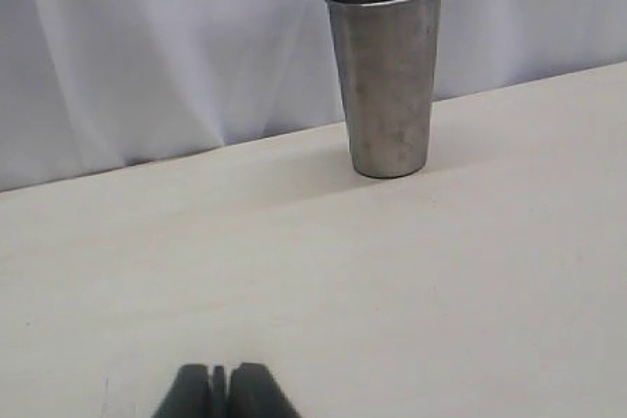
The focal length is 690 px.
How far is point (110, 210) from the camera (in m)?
0.600
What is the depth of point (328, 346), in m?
0.403
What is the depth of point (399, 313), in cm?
41.8
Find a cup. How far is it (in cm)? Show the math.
Position in the image: (389, 71)
Endpoints: (337, 74), (434, 74)
Span in the image = 434 - 337 = 97 px
True span ≈ 7.2 cm
Depth = focal length * true span / span in the image = 690 * 7.2 / 97 = 51.2 cm
